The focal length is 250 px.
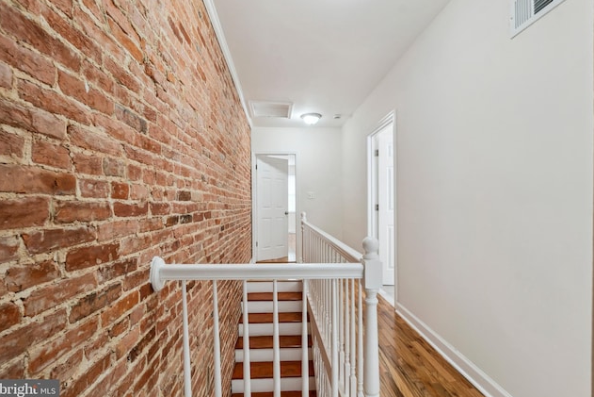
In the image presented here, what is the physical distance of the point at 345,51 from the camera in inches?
97.3

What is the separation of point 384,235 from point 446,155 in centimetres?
180

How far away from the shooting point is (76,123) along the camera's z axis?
63 centimetres

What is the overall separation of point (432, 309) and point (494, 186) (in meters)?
1.12

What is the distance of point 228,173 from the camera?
2555mm

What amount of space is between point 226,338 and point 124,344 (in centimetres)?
162

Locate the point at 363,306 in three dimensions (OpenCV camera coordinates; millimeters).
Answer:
(729, 1187, 2756)

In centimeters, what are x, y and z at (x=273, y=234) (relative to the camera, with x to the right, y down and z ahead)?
(-47, 71, 496)

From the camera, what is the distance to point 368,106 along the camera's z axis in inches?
139

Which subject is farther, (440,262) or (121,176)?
(440,262)

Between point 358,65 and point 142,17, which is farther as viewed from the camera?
point 358,65

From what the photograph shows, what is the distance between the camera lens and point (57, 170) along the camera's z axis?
0.58 m

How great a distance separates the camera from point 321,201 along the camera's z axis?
4.94m

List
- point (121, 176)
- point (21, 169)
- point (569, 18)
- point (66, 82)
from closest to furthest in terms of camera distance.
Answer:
point (21, 169) → point (66, 82) → point (121, 176) → point (569, 18)

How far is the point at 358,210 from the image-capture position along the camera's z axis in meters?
4.04

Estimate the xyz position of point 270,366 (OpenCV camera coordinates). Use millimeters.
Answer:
(-276, 1738, 2600)

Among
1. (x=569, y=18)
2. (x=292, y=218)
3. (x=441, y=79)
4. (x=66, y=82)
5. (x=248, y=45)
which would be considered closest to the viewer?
(x=66, y=82)

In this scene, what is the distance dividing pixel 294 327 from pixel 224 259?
138 centimetres

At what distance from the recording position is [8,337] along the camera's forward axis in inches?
18.1

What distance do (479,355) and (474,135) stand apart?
55.4 inches

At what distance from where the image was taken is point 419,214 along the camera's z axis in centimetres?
231

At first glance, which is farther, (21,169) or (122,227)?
(122,227)

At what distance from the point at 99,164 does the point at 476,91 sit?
207cm
